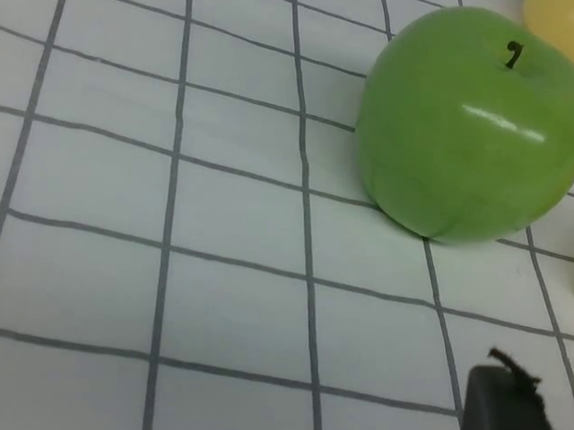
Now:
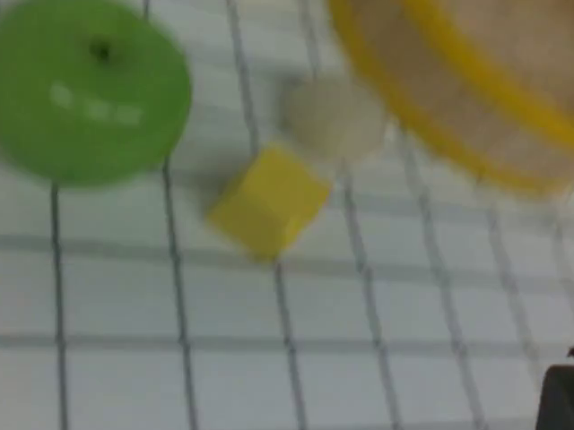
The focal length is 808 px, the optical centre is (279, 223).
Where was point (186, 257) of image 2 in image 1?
[568, 340]
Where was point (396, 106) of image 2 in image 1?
out of view
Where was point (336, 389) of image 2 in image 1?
out of view
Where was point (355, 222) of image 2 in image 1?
out of view
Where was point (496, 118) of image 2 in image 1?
out of view
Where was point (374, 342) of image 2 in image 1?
out of view
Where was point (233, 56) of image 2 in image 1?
hidden
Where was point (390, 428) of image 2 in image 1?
out of view
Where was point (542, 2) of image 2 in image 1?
out of view
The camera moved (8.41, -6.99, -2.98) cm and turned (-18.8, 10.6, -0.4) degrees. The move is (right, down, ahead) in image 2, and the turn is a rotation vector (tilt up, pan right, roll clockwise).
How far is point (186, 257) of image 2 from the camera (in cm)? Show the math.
In image 1: (568, 340)
Lens distortion: small
Without the rotation = (568, 340) rotated by (18.8, -10.6, 0.4) degrees = (408, 74)
Parallax in x = 408 − 186 = 222 px
Pixels from centre = 408 − 279 = 129 px
Depth = (focal length × move right − pixels from centre × move ahead) / parallax = (808 × 8.41 − 129 × (-2.98)) / 222 = (6795.28 − (-384.42)) / 222 = 7179.7 / 222 = 32.3 cm
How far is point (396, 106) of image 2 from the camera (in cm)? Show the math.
In image 1: out of view, so can't triangulate
Depth ≈ 43.2 cm
